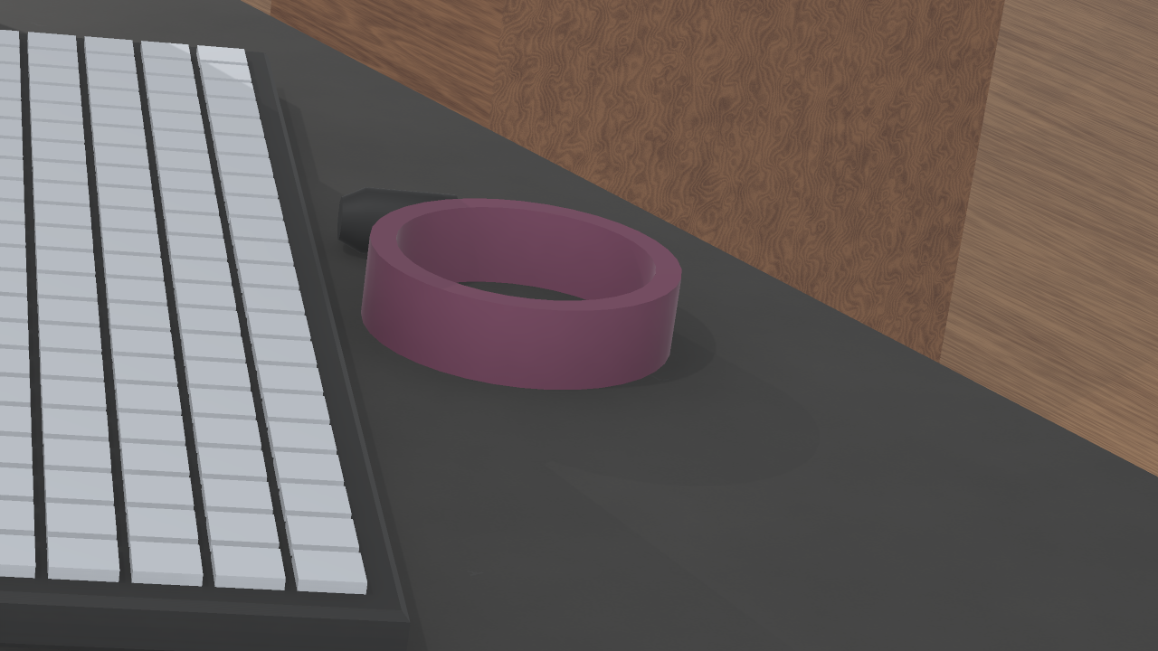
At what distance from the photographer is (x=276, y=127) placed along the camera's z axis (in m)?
1.12

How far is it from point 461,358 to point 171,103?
19.2 cm

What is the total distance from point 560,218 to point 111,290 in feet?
0.50

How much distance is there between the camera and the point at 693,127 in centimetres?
241.1

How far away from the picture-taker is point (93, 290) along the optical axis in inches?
37.44

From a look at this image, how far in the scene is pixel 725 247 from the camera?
2.48m

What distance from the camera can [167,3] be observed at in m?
1.28

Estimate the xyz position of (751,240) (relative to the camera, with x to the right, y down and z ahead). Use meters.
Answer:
(0.124, -0.061, 2.489)

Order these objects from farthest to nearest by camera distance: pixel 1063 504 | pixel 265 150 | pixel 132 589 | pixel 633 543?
pixel 265 150
pixel 1063 504
pixel 633 543
pixel 132 589

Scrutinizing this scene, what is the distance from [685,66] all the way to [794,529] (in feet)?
4.92

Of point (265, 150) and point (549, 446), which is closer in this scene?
point (549, 446)

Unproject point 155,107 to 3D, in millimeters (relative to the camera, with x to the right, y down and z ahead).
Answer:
(-136, -70, 1109)

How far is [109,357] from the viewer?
3.004ft

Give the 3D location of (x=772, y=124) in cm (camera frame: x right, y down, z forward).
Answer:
(13.7, -14.3, 246.0)

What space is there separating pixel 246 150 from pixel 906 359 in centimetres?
21.7

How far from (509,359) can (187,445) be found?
129 mm

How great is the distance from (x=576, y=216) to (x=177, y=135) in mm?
135

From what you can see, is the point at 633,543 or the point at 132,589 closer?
the point at 132,589

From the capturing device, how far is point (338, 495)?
0.84 metres

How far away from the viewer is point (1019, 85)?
3.82 m

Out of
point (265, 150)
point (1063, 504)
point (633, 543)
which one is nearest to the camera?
point (633, 543)

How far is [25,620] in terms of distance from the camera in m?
0.78
